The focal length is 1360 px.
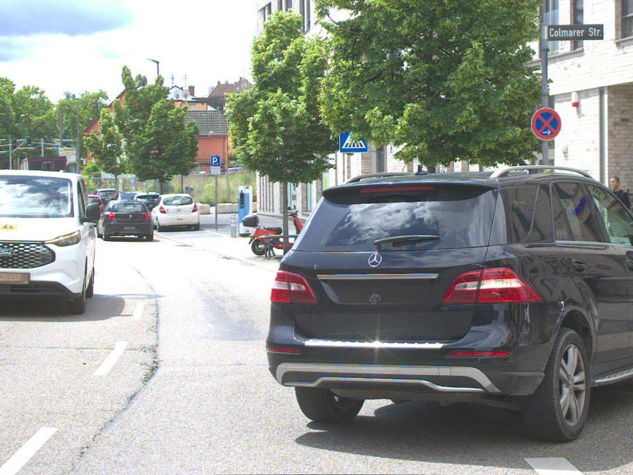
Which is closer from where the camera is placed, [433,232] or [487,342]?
[487,342]

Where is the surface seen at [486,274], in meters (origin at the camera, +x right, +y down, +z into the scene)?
(1.00, 0.21, 7.95)

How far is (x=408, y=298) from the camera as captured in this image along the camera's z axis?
8.14 metres

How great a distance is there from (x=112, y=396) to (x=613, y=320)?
165 inches

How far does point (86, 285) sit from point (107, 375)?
18.7 feet

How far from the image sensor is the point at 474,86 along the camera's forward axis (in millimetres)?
17317

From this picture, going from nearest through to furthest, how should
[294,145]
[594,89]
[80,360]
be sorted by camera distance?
[80,360]
[594,89]
[294,145]

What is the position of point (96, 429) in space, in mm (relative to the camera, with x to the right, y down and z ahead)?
(-1511, 1307, 9323)

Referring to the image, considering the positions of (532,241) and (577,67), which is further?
(577,67)

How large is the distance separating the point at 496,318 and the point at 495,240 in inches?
18.3

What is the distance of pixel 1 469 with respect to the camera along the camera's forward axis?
795cm

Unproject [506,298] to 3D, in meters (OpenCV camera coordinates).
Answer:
(1.11, 0.35, 7.94)

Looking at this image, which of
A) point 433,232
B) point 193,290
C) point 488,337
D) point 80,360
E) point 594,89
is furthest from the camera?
point 594,89

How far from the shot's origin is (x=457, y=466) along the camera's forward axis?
804cm

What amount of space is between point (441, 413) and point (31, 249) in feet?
33.6

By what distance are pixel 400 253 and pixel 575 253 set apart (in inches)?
54.6

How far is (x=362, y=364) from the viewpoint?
320 inches

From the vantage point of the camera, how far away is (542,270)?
322 inches

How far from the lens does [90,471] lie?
796cm

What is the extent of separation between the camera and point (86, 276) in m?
17.8

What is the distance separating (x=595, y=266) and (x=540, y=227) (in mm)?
652

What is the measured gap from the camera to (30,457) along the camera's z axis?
8.27 m

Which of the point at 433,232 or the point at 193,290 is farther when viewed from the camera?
the point at 193,290
